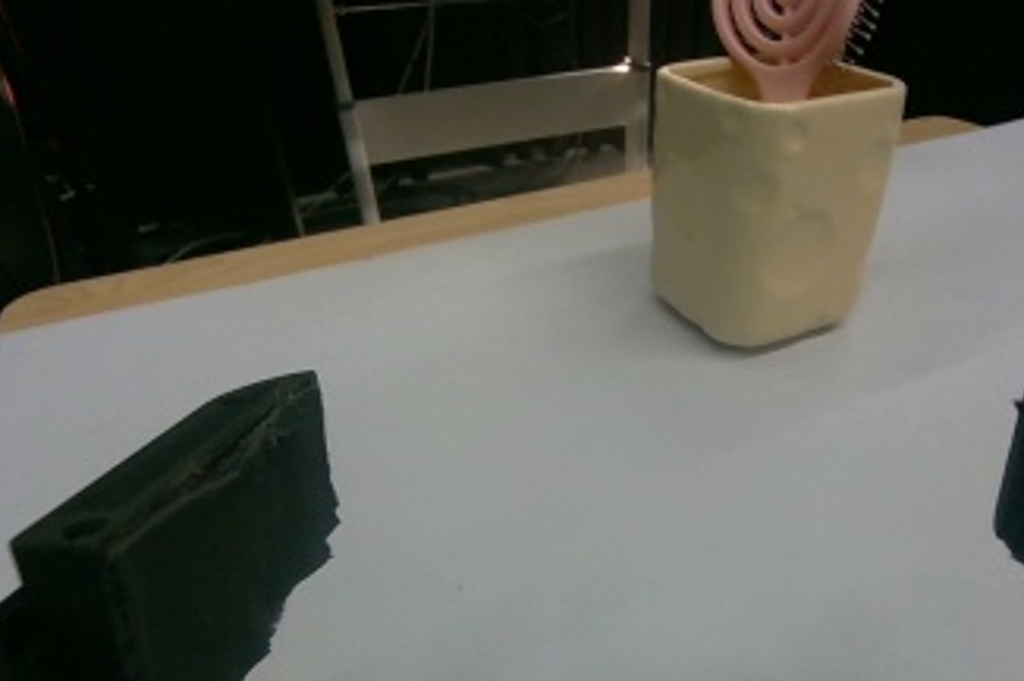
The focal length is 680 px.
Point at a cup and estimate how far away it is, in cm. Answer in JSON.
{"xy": [774, 196], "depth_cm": 26.5}
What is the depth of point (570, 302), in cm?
35.4
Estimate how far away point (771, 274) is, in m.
0.286
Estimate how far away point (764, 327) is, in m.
0.303
